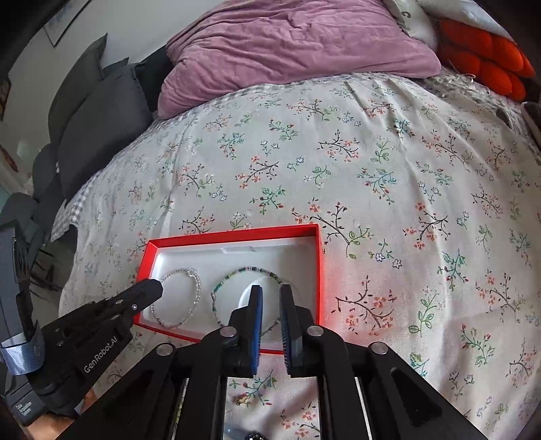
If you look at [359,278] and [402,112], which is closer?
[359,278]

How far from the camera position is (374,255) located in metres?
0.18

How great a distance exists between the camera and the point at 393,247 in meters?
0.17

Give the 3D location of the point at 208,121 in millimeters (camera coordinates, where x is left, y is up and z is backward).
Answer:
(120, 221, -337)

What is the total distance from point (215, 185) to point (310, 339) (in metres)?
0.25

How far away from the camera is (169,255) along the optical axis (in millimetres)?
203

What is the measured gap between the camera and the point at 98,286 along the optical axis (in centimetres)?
27.1

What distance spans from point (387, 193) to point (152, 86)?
88.7cm

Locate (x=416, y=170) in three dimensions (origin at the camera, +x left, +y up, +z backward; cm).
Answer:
(-17.4, 8.2, -19.8)

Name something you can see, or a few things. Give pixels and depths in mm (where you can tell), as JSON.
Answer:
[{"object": "green-teal bead bracelet", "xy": [251, 269]}, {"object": "red box", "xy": [237, 234], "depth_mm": 173}, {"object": "clear bead bracelet", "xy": [198, 288]}]

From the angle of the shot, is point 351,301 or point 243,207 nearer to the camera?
point 351,301

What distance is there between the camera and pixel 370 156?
0.23 m

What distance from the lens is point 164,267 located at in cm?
19.9

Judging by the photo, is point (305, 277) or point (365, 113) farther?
point (365, 113)

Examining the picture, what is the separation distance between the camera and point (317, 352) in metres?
0.07

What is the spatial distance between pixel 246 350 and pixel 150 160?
425 mm

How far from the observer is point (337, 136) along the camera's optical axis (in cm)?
24.8

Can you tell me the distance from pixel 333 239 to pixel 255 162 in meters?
0.15
